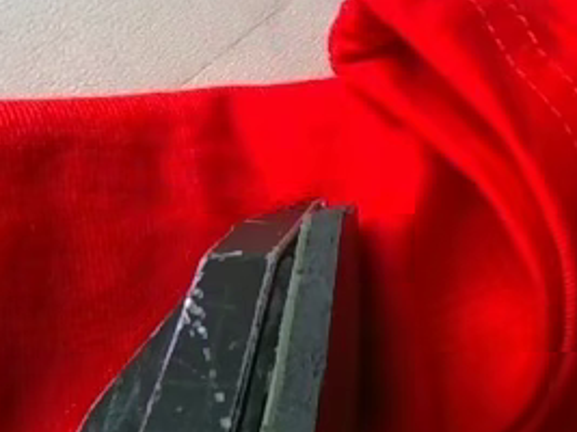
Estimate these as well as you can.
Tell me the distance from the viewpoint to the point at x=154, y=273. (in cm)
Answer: 9.7 cm
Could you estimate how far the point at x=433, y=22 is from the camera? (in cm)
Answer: 10.2 cm
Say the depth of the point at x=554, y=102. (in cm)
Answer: 9.7 cm
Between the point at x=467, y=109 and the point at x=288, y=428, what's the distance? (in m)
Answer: 0.052 m
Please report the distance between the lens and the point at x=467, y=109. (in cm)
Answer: 10.0 cm
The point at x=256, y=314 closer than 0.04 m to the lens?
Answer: no
